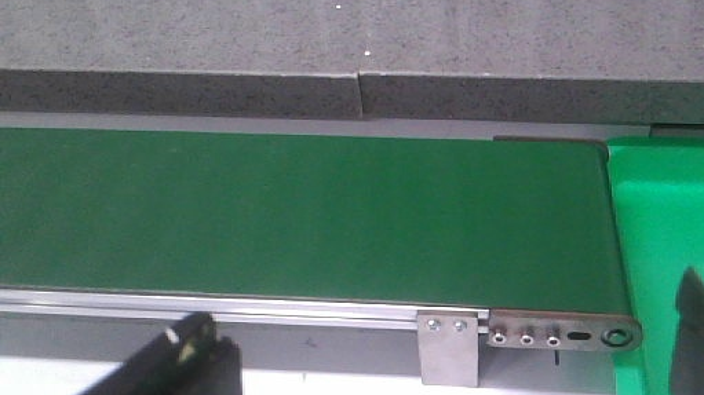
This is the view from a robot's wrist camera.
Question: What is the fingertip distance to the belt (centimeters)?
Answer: About 31.9 cm

